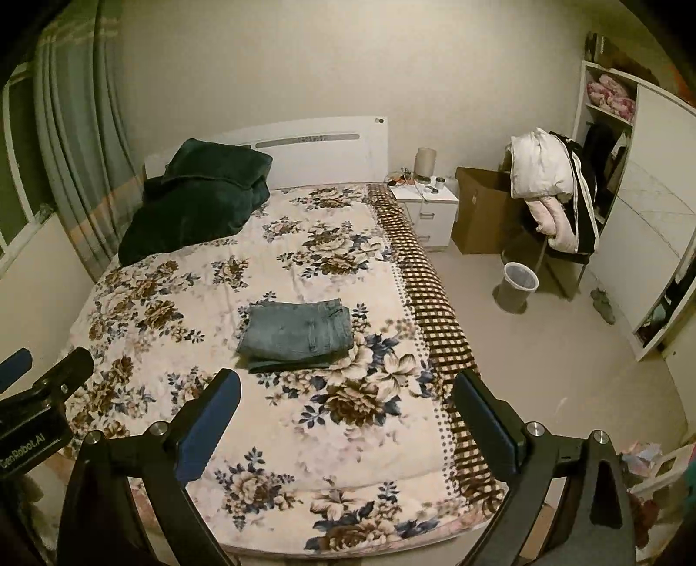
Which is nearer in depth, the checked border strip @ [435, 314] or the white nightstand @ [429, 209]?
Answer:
checked border strip
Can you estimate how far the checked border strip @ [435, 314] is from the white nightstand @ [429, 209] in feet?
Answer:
3.5
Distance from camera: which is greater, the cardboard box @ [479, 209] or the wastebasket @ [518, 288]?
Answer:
cardboard box
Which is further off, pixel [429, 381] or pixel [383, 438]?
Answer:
pixel [429, 381]
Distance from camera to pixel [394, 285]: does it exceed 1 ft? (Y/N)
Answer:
Y.
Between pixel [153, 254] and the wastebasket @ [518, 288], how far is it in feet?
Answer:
6.9
